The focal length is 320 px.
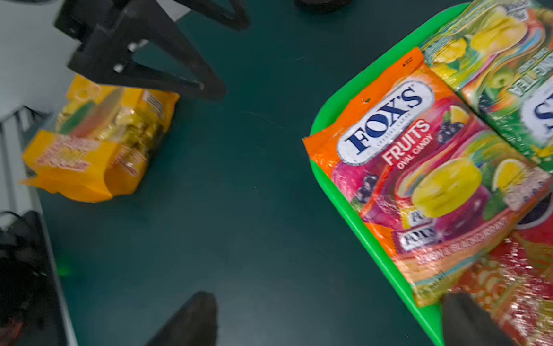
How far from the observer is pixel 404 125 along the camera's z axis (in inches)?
10.25

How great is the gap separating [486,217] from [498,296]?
60 mm

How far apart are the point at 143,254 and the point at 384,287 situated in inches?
11.38

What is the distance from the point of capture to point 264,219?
0.40 m

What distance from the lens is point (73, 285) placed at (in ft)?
1.46

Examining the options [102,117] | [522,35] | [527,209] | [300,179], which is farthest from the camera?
[102,117]

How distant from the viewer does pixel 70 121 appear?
0.49 metres

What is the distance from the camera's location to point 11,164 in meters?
0.57

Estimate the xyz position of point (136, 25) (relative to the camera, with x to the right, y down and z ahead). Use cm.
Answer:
(-8.1, -8.2, 19.2)

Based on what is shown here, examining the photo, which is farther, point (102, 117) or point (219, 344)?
point (102, 117)

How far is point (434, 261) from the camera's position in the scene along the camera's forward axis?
225 mm

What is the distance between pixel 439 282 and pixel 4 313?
1.552 feet

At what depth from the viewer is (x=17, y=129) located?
609 mm

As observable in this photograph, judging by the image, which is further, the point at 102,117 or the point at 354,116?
the point at 102,117

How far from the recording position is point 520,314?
22.1 cm

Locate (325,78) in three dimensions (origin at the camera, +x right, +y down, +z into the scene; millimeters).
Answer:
(75, -131, 451)

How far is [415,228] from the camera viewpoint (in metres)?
0.24

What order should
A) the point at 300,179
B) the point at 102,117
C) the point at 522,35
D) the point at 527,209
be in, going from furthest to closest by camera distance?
the point at 102,117
the point at 300,179
the point at 522,35
the point at 527,209

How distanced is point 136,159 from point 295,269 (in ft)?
0.84

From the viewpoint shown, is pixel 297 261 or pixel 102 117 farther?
pixel 102 117

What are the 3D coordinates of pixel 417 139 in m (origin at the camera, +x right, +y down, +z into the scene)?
(0.120, -0.026, 0.253)

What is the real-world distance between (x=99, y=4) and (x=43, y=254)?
0.39 metres

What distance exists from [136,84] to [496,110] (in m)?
0.27
